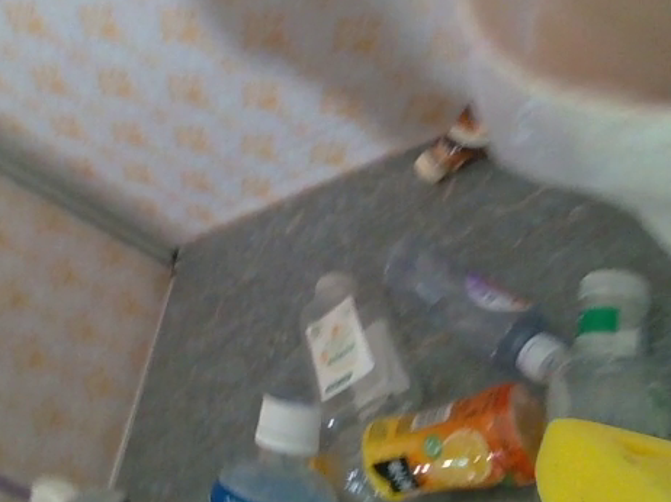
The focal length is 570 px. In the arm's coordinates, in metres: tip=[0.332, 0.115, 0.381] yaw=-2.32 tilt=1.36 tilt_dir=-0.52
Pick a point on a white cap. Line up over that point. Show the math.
White cap: pixel (286, 425)
Going straight down, the gripper lands: below the image
Gap right in the image ≈ -0.111 m
Gap up in the image ≈ 0.090 m
Image right, in the arm's axes = (cos(yaw), sin(yaw)) = (cos(-2.32), sin(-2.32)) = (-0.681, -0.732)
Image up, in the arm's axes = (-sin(yaw), cos(yaw)) = (0.732, -0.681)
Move = gap right × image right + gap up × image up = -0.111 × (-0.681, -0.732) + 0.090 × (0.732, -0.681) = (0.141, 0.020) m
Target = tip + move = (0.332, 0.115) + (0.141, 0.020) = (0.473, 0.135) m
Distance to move = √(0.141² + 0.020²) = 0.142 m
Already lined up (within 0.02 m)? 0.142 ≥ 0.02, so no
